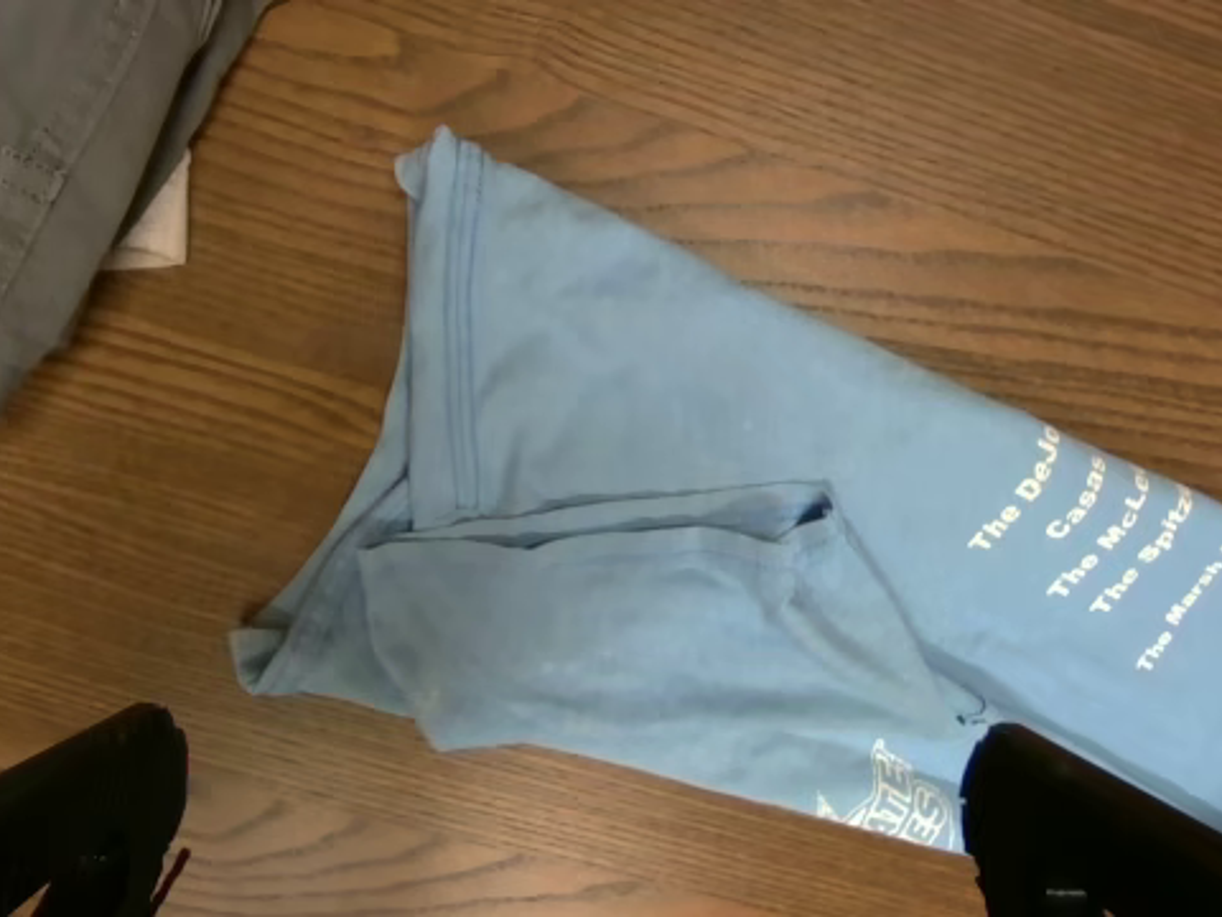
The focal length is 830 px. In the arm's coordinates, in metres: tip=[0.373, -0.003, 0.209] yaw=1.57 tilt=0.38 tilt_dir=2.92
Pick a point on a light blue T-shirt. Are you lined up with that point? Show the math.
Light blue T-shirt: pixel (716, 559)
Spot straight below the gripper: (529, 504)
Error right in the image ≈ 0.069 m
Error up in the image ≈ -0.020 m
Image right, in the arm's axes = (cos(yaw), sin(yaw)) = (cos(1.57), sin(1.57)) = (0.001, 1.000)
Image up, in the arm's axes = (-sin(yaw), cos(yaw)) = (-1.000, 0.001)
Move = error right × image right + error up × image up = 0.069 × (0.001, 1.000) + (-0.020) × (-1.000, 0.001) = (0.020, 0.069) m
New position = tip + move = (0.373, -0.003) + (0.020, 0.069) = (0.393, 0.066) m
Distance to move = √(0.020² + 0.069²) = 0.072 m
Lined up (within 0.02 m)? 0.072 ≥ 0.02, so no
